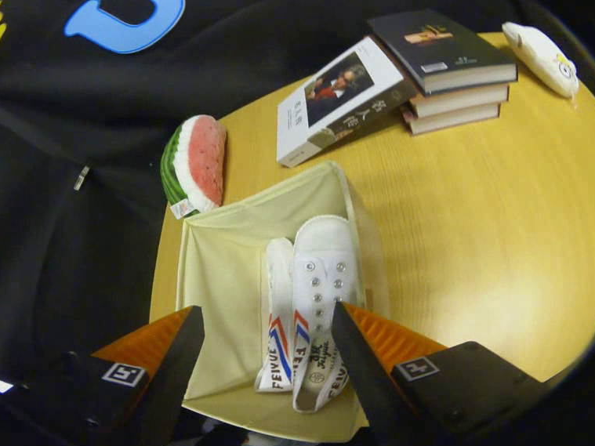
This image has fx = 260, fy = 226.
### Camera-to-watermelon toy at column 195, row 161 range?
499 mm

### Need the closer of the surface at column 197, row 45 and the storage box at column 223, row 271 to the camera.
the storage box at column 223, row 271

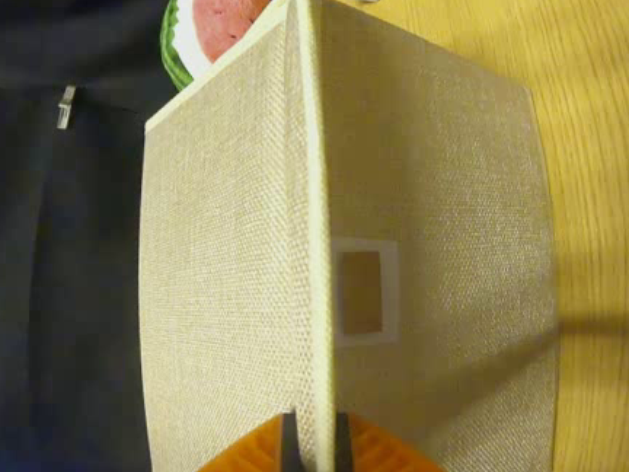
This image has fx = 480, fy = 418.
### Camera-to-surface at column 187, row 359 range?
220 mm

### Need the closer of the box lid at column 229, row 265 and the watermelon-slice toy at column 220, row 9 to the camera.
the box lid

